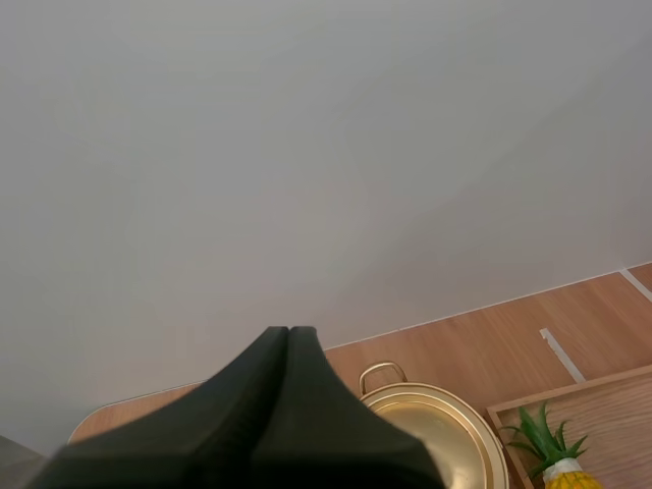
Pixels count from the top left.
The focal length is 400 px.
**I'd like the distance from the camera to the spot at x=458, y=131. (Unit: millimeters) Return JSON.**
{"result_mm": 369}

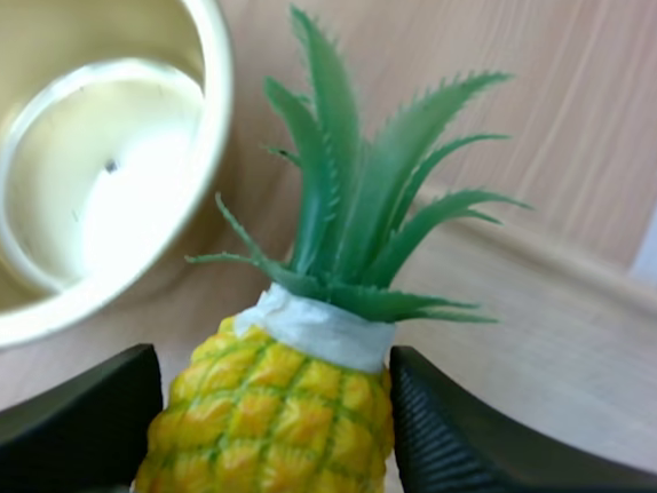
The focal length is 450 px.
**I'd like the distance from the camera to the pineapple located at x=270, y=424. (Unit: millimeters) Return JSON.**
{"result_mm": 85}

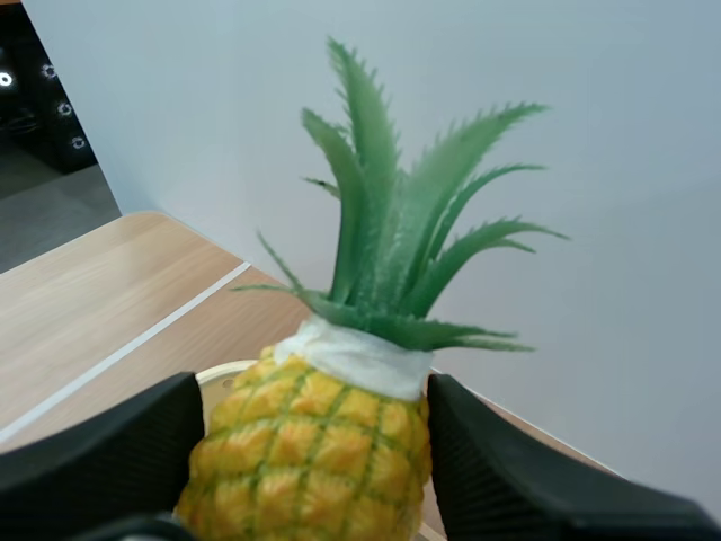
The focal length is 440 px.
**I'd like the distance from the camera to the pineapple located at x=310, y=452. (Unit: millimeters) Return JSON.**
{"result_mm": 84}

